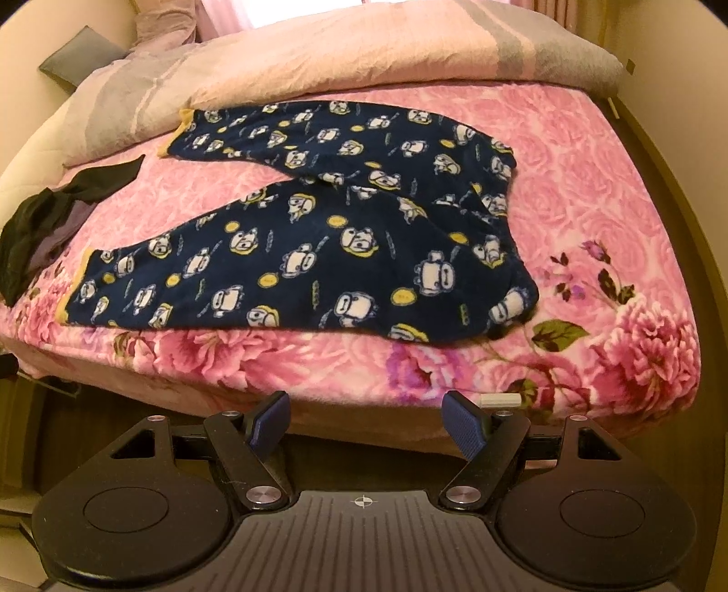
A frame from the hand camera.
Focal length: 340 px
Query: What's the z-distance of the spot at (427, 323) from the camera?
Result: Approx. 15.8 in
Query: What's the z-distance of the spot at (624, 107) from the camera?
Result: Approx. 51.8 in
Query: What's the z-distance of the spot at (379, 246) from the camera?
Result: Approx. 18.4 in
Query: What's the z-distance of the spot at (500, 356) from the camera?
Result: Approx. 15.1 in
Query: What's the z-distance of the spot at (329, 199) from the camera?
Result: Approx. 20.7 in
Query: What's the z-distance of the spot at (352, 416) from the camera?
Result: Approx. 16.8 in
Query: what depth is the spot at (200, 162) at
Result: Approx. 27.3 in
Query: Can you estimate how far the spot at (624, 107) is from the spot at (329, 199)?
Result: Approx. 82.8 in
